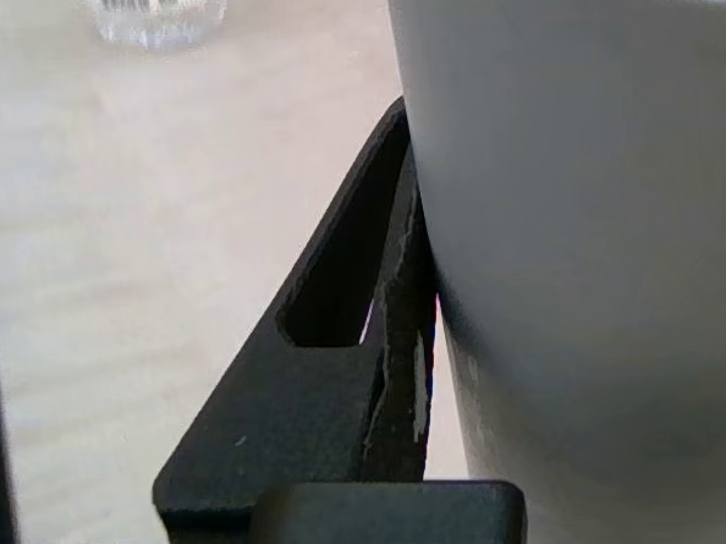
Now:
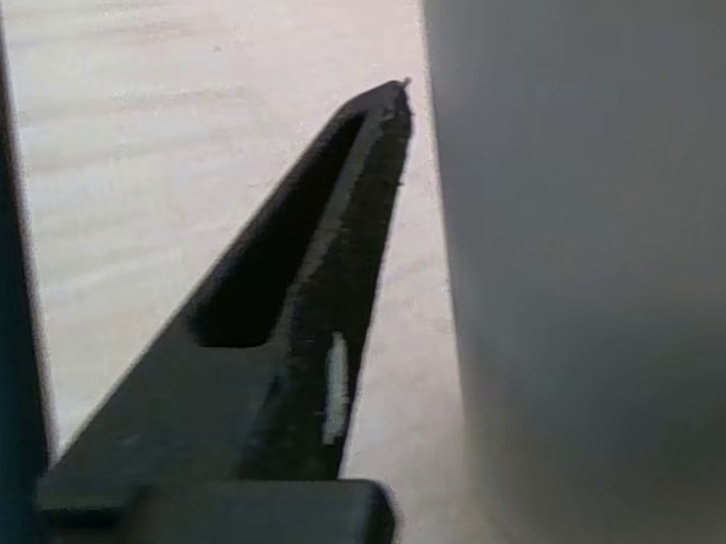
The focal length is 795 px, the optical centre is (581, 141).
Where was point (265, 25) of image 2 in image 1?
[207, 279]
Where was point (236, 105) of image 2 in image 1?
[182, 365]
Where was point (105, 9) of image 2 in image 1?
[73, 274]
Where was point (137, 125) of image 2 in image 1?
[101, 392]
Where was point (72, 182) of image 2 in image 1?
[49, 453]
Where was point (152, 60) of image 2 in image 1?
[113, 325]
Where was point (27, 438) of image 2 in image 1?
out of view
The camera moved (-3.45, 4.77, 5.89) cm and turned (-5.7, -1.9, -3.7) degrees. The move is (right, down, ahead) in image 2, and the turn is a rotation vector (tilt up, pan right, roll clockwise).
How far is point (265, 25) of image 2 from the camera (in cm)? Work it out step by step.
Same point in image 1: (207, 279)
Lens distortion: small
Without the rotation = (207, 279) rotated by (5.7, 1.9, 3.7) degrees = (237, 174)
Shift in y = 174 - 25 = 149 px
Pixels from centre = 174 - 141 = 33 px
Depth = (focal length * move down - pixels from centre * move ahead) / shift = (795 * 4.77 - 33 * 5.89) / 149 = (3792.15 - 194.37) / 149 = 3597.78 / 149 = 24.1 cm
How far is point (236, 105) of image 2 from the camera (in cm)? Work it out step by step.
Same point in image 1: (182, 365)
Lens distortion: small
Without the rotation = (182, 365) rotated by (5.7, 1.9, 3.7) degrees = (212, 255)
Shift in y = 255 - 105 = 150 px
Pixels from centre = 255 - 141 = 114 px
Depth = (focal length * move down - pixels from centre * move ahead) / shift = (795 * 4.77 - 114 * 5.89) / 150 = (3792.15 - 671.46) / 150 = 3120.69 / 150 = 20.8 cm
